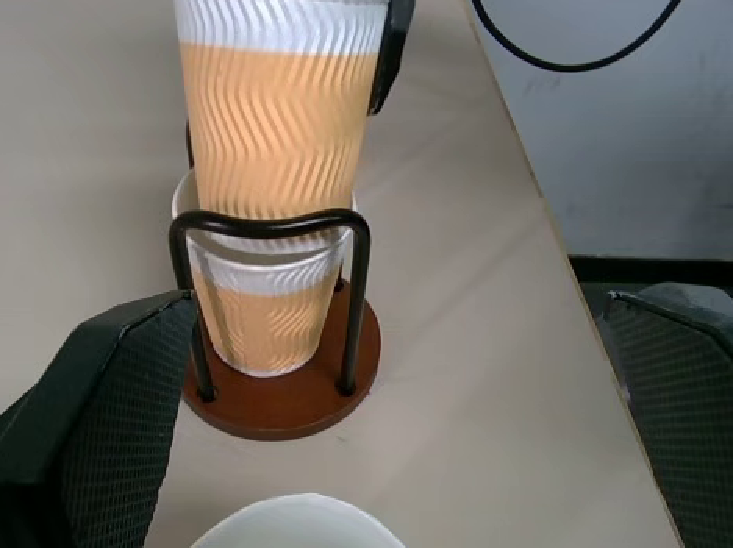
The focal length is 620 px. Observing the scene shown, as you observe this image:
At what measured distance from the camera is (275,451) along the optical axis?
275mm

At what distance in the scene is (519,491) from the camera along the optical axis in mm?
273

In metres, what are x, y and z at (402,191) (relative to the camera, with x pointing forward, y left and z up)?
(0.397, -0.023, 0.053)

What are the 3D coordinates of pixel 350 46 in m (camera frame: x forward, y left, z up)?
(0.176, 0.005, 0.066)

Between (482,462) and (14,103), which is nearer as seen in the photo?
(482,462)

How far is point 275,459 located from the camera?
27.3cm

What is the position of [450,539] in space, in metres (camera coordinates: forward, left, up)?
(0.257, -0.035, -0.110)

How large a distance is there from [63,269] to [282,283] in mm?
169

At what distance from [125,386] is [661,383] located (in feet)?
0.24

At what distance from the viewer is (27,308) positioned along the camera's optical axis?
0.31 metres

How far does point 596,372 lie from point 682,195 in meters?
0.96

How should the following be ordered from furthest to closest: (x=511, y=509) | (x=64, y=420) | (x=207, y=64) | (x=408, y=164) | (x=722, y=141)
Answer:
(x=722, y=141) > (x=408, y=164) > (x=511, y=509) > (x=207, y=64) > (x=64, y=420)

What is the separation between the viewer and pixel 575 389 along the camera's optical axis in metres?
0.31

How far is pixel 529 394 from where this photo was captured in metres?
0.30

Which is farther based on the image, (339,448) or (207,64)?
(339,448)

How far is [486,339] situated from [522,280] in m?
0.05

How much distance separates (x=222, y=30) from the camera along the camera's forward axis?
0.17m

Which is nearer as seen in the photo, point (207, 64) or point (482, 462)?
point (207, 64)

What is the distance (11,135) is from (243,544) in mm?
355

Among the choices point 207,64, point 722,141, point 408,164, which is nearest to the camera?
point 207,64

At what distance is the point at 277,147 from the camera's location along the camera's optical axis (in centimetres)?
18.8

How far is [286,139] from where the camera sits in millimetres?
187

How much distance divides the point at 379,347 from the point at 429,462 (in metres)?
0.06
